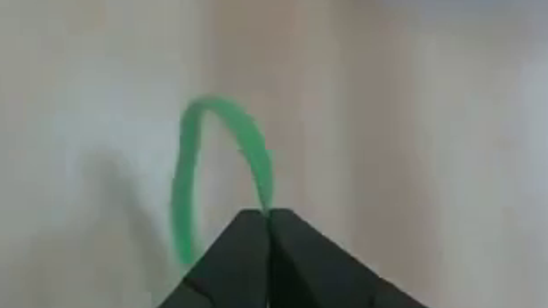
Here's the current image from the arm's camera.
<question>Can you tell how far the surface at (518, 255) is from the camera?</question>
<answer>about 213 mm</answer>
<question>Tell me the distance from the viewpoint to the surface at (249, 276).</question>
<answer>about 78 mm</answer>
<question>Can you tell me whether the surface at (408, 223) or the surface at (88, 280) is closer to the camera?</question>
<answer>the surface at (88, 280)</answer>
<question>Say how far the surface at (249, 276) is from the surface at (88, 280).</question>
<answer>about 82 mm</answer>
<question>What's the camera depth reading for the surface at (209, 186)?</question>
<answer>about 162 mm</answer>
<question>How far would I have to move to get from the surface at (518, 255) to the surface at (209, 186) in a straight line?</question>
<answer>about 118 mm</answer>
<question>Is it the case that the surface at (182, 9) is closer to the camera than the surface at (525, 257)? Yes or no?</question>
<answer>yes</answer>
<question>Determine the distance from the surface at (525, 257) to the surface at (182, 9).</question>
<answer>about 147 mm</answer>
